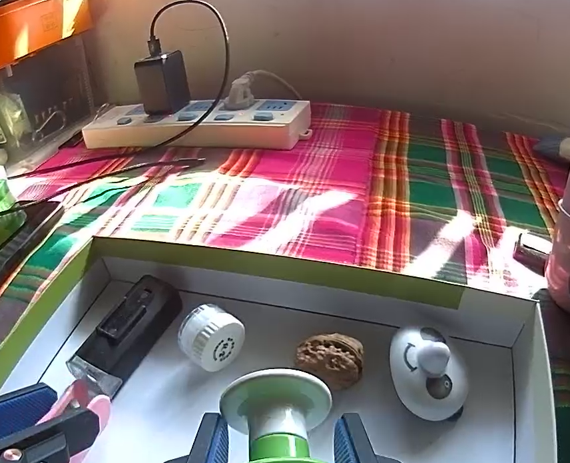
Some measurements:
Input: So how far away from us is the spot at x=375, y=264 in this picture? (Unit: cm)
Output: Around 23.8 cm.
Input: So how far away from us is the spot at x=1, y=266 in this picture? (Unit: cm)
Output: Around 25.3 cm.
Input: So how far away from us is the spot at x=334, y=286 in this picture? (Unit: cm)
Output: Around 19.2 cm.
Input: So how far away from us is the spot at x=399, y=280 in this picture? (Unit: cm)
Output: Around 17.9 cm.
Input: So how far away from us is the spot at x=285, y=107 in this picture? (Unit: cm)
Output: Around 39.6 cm.
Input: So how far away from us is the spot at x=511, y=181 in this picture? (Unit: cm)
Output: Around 32.5 cm.
